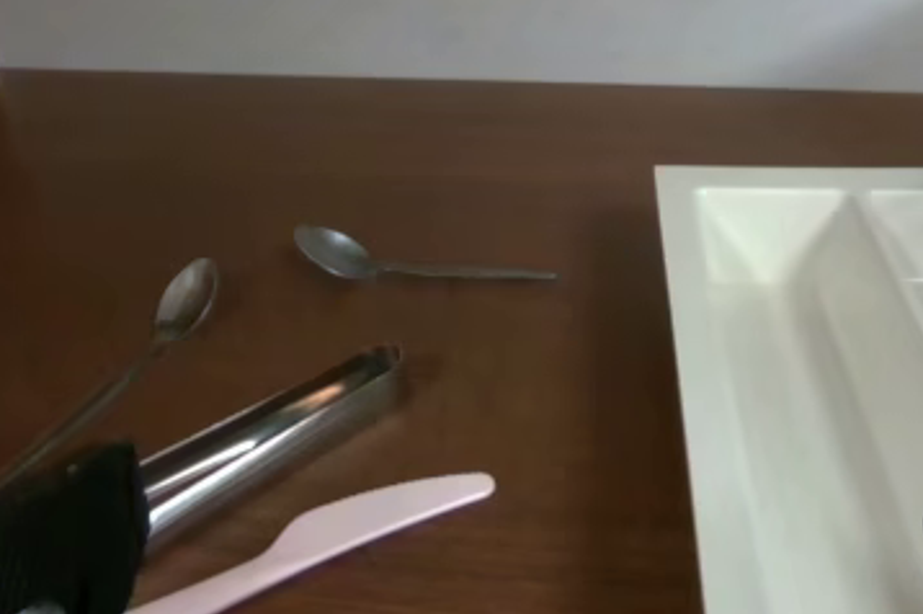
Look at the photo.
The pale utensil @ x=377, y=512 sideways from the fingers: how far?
5.8 cm left
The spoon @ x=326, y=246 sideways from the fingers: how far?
11.0 cm left
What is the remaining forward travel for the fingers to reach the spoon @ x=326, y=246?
29.5 cm
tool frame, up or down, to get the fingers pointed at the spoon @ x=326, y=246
down
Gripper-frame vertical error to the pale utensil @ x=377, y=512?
16.1 cm down
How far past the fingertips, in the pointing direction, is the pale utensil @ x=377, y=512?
14.4 cm
